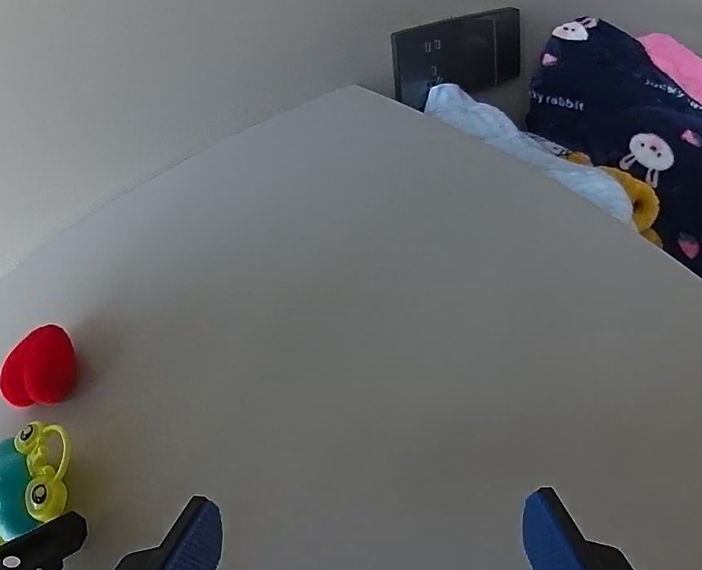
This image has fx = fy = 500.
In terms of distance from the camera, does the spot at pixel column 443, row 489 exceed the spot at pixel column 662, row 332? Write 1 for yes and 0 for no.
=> 0
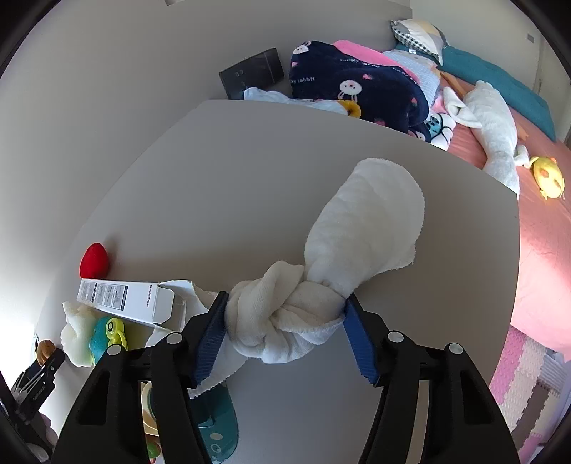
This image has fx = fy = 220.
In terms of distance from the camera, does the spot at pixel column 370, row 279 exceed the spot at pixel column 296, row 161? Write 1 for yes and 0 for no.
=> 0
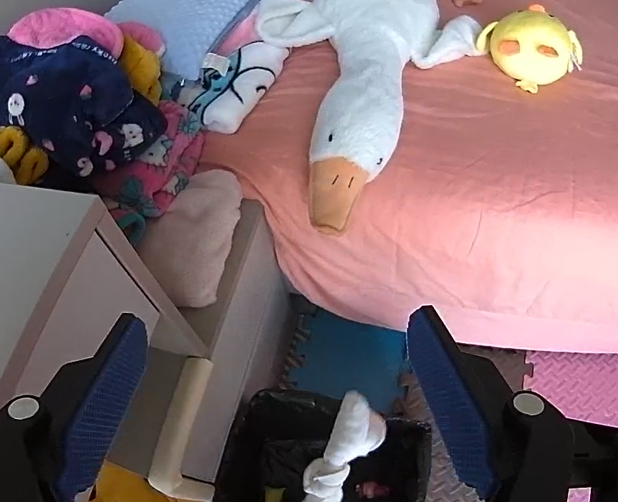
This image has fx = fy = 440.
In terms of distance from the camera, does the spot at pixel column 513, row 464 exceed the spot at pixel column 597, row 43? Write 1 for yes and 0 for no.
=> 0
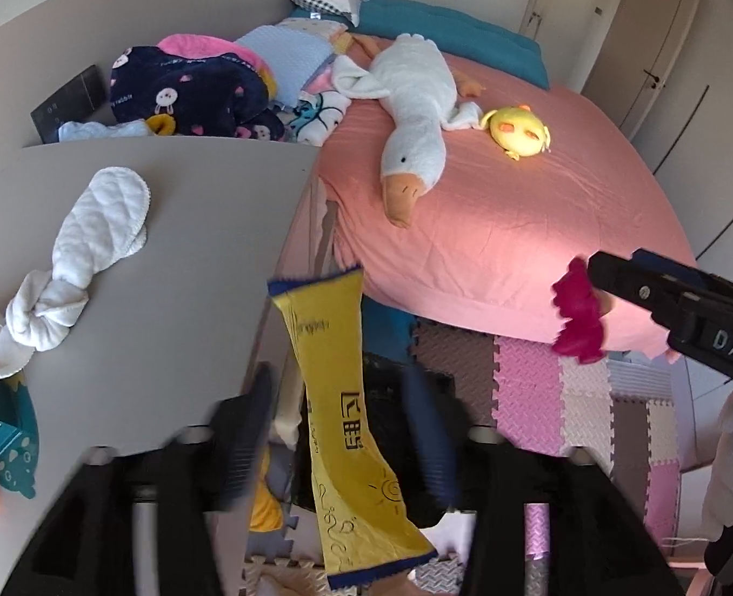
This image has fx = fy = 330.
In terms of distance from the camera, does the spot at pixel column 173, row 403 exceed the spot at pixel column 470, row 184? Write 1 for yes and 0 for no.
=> 0
